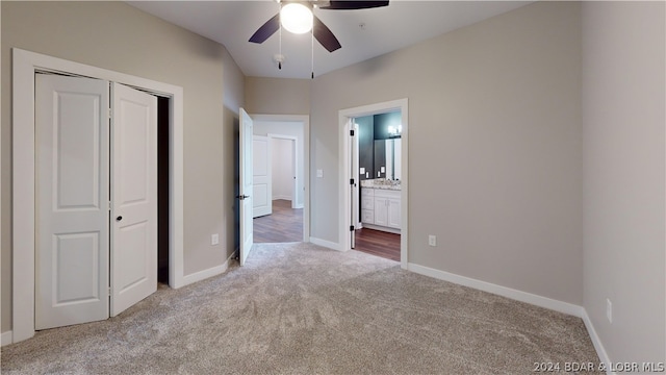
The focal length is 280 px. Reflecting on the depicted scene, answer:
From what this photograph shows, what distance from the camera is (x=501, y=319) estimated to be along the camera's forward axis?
89.3 inches

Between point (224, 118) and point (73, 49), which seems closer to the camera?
point (73, 49)

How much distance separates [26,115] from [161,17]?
1.43 meters

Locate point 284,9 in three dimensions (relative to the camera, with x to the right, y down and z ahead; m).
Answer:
(-0.34, -1.26, 1.96)

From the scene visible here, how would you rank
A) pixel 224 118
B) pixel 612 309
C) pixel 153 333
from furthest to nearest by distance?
pixel 224 118, pixel 153 333, pixel 612 309

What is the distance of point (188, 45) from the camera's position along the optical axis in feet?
9.69

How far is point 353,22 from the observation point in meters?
2.80

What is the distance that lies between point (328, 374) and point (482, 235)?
80.9 inches

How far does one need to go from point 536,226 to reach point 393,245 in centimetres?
227

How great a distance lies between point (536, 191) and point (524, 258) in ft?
2.10

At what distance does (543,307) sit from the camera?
2453mm

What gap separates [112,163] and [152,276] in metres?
1.18

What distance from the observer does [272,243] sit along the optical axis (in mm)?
4641

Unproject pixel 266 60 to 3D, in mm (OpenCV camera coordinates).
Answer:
(-895, -1713, 3748)

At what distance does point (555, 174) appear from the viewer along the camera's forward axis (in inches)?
94.7

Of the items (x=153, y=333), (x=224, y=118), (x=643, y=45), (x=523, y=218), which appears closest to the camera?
(x=643, y=45)

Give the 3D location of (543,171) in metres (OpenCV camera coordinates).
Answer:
(1.88, -0.14, 2.46)

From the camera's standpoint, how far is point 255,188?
7137 millimetres

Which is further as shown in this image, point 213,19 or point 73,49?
point 213,19

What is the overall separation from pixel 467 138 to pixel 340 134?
5.87 feet

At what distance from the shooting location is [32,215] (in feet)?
6.62

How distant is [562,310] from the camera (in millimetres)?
2371

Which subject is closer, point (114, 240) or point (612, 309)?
point (612, 309)
